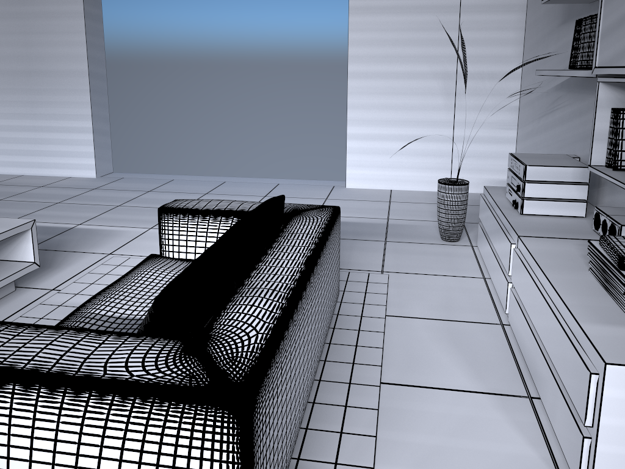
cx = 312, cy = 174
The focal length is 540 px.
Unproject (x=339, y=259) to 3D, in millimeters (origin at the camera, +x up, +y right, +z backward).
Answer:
(-422, 133, -2685)

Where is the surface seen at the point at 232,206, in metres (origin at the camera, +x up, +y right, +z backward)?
(-0.16, -0.39, -2.64)

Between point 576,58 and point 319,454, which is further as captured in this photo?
point 576,58

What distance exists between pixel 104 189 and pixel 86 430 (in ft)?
15.3

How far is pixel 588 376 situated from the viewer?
4.90 ft

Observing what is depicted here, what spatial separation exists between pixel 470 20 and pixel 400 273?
2.94 metres

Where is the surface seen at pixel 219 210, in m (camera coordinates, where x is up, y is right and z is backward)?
(-0.17, -0.45, -2.60)

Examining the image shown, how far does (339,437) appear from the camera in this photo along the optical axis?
1808 millimetres

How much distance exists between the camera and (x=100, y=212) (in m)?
4.65

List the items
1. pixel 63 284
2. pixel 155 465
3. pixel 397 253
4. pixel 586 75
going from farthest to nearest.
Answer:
pixel 397 253, pixel 63 284, pixel 586 75, pixel 155 465

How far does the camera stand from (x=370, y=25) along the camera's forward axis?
5.29 metres

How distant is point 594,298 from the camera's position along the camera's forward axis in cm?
184

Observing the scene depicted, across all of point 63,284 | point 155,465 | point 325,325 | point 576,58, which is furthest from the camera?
point 63,284

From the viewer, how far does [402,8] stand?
17.1 ft

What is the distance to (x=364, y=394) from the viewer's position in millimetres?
2046

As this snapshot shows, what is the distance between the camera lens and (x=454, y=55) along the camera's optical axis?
17.1ft

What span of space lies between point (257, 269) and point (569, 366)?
1028 millimetres

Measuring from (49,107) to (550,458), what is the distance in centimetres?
593

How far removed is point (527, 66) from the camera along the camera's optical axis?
4917 mm

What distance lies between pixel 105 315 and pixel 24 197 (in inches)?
147

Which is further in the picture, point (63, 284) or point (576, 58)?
point (63, 284)

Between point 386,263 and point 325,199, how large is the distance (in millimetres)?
1764
